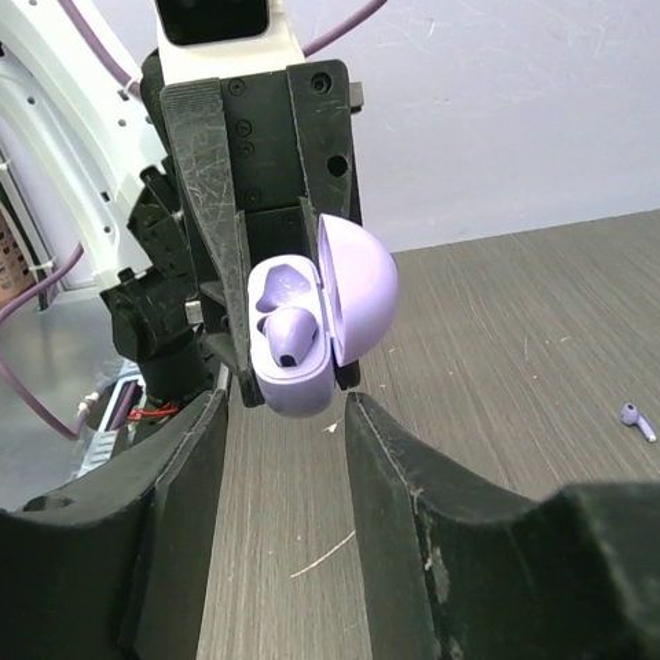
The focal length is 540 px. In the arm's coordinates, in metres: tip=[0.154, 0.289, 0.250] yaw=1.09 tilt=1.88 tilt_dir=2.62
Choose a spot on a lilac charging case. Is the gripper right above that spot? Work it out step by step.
Lilac charging case: pixel (319, 316)
Where the gripper would land: (284, 400)
Gap right in the picture ≈ 0.012 m
Gap up in the picture ≈ 0.005 m
Picture right, in the arm's axes = (cos(yaw), sin(yaw)) = (cos(1.09), sin(1.09)) = (0.462, 0.887)
Picture up, in the arm's axes = (-sin(yaw), cos(yaw)) = (-0.887, 0.462)
Move = gap right × picture right + gap up × picture up = 0.012 × (0.462, 0.887) + 0.005 × (-0.887, 0.462) = (0.001, 0.013) m
Goal = tip + move = (0.154, 0.289) + (0.001, 0.013) = (0.155, 0.302) m
Length of the move = √(0.001² + 0.013²) = 0.013 m
Lined up (within 0.02 m)? 0.013 < 0.02, so yes
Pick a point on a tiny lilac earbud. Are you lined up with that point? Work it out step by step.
Tiny lilac earbud: pixel (292, 326)
Where the gripper would land: (284, 400)
Gap right in the picture ≈ 0.005 m
Gap up in the picture ≈ -0.004 m
Picture right, in the arm's axes = (cos(yaw), sin(yaw)) = (cos(1.09), sin(1.09)) = (0.462, 0.887)
Picture up, in the arm's axes = (-sin(yaw), cos(yaw)) = (-0.887, 0.462)
Move = gap right × picture right + gap up × picture up = 0.005 × (0.462, 0.887) + (-0.004) × (-0.887, 0.462) = (0.006, 0.003) m
Goal = tip + move = (0.154, 0.289) + (0.006, 0.003) = (0.160, 0.292) m
Length of the move = √(0.006² + 0.003²) = 0.007 m
Lined up (within 0.02 m)? 0.007 < 0.02, so yes
